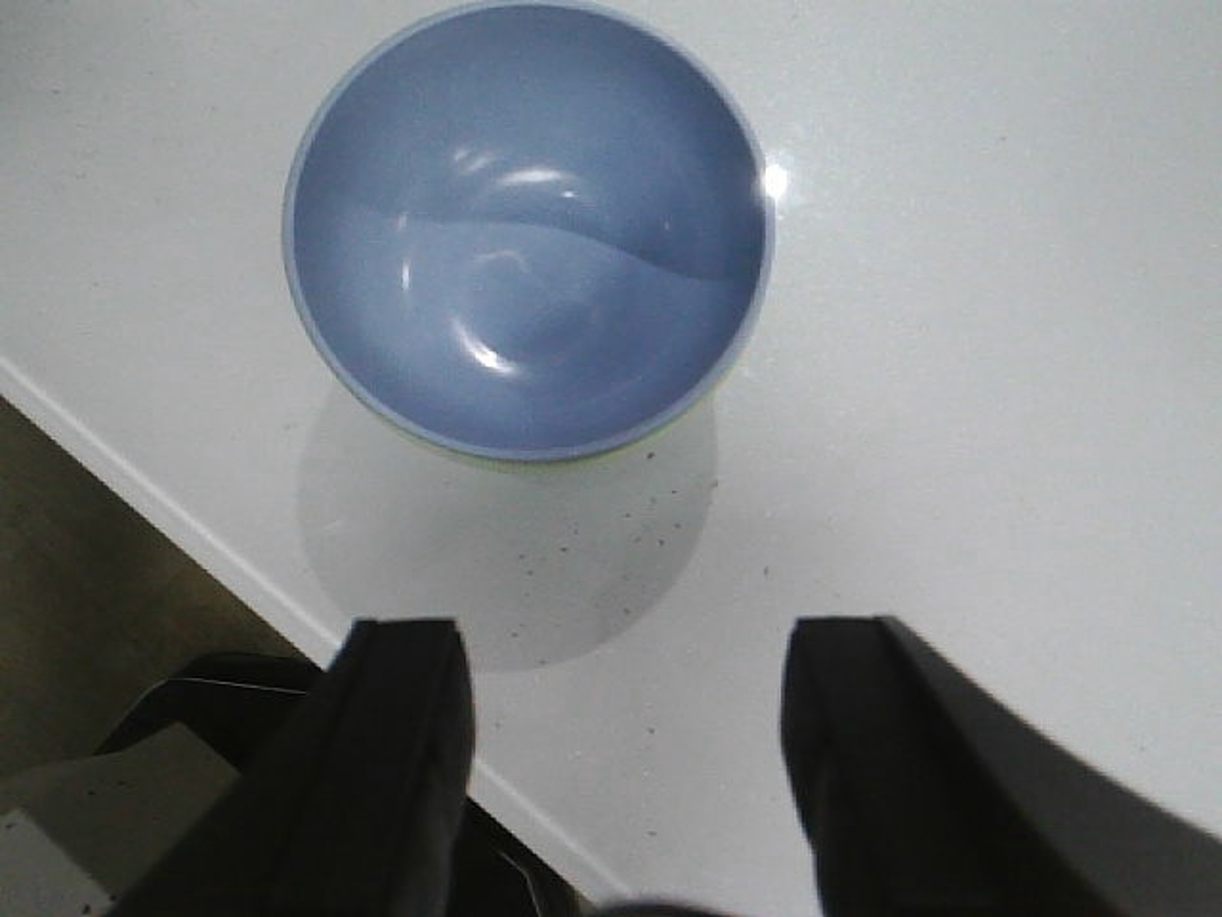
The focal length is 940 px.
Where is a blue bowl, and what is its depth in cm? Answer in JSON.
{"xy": [527, 220], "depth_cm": 32.0}
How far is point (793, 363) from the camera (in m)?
0.329
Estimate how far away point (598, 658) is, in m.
0.303
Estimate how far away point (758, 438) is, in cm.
32.2
